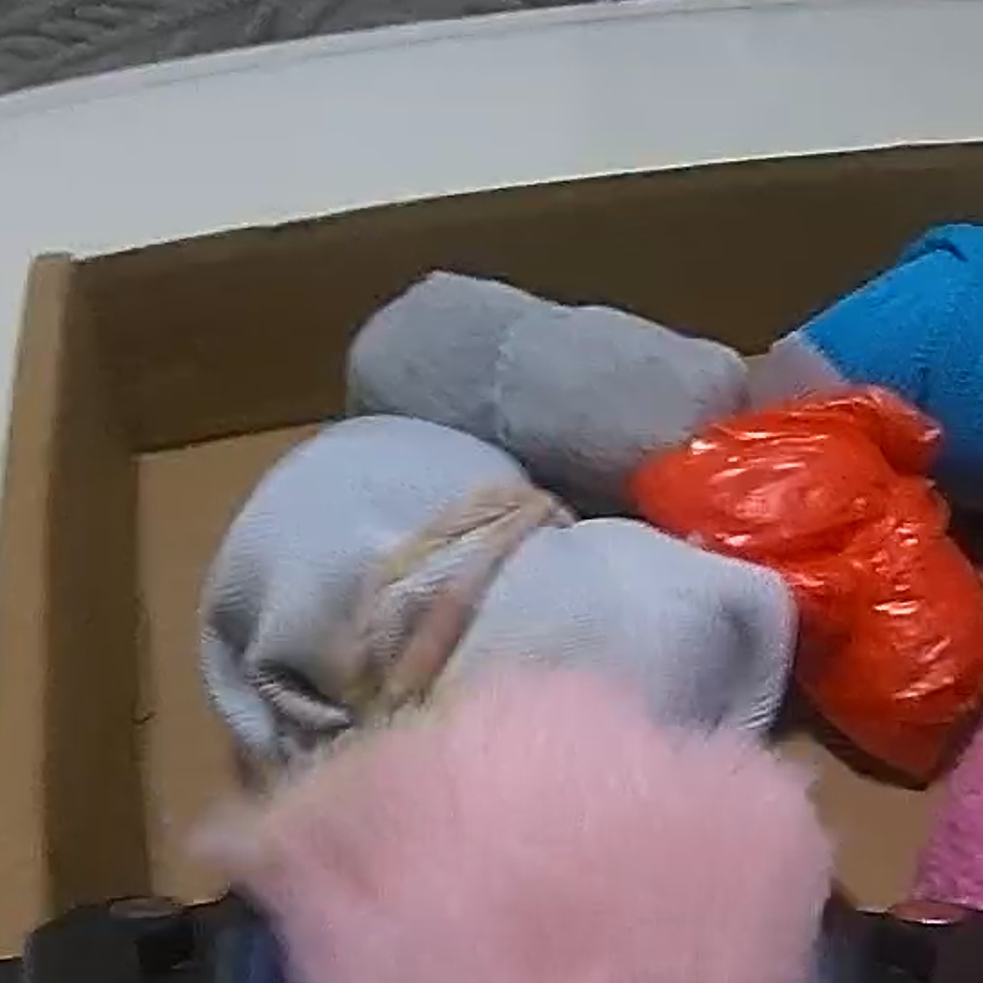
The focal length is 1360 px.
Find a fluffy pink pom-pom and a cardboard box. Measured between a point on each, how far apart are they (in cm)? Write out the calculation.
Fluffy pink pom-pom: at (551, 942), depth ≈ 10.9 cm
Cardboard box: at (62, 580), depth ≈ 17.6 cm
Offset across the image ≈ 7.2 cm
Depth offset = 17.6 - 10.9 = 6.7 cm
Distance = √(offset across the image² + depth offset²) = √(7.2² + 6.7²) = 9.8 cm
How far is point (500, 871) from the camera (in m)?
0.112
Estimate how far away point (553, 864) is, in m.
0.113
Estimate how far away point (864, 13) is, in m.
0.467
